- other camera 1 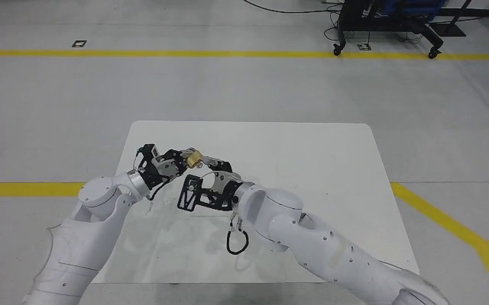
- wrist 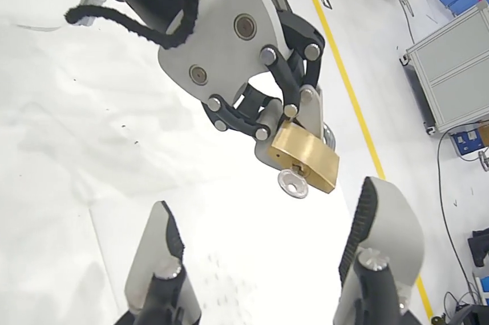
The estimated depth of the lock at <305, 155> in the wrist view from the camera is 6.2 inches.
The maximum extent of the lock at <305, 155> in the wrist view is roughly 1.7 inches.
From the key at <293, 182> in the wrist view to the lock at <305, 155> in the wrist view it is 0.7 inches.
